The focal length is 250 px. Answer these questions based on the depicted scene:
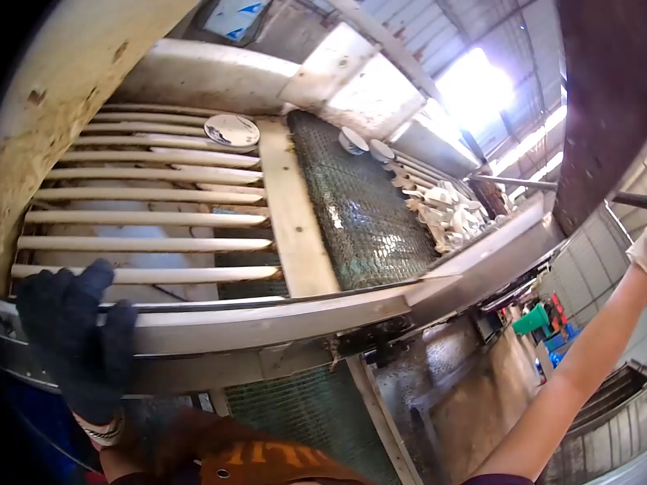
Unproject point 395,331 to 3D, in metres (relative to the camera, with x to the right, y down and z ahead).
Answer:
(0.128, 0.164, 0.419)

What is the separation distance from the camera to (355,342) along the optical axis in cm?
50.3

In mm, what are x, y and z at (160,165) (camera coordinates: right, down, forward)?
(-393, -177, 475)

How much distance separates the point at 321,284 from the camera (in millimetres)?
437

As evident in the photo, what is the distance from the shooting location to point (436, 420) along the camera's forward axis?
1.795m

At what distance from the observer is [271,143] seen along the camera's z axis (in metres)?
0.621

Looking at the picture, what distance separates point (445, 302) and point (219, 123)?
0.705 m

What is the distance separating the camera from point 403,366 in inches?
80.90

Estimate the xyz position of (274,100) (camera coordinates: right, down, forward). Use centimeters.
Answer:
(-16.4, -43.5, 67.2)

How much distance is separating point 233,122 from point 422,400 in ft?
8.210

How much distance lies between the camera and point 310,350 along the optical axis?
44.4 cm

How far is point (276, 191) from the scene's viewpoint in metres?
0.528

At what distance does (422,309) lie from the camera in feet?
1.422

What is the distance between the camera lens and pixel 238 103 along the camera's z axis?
64.6 cm
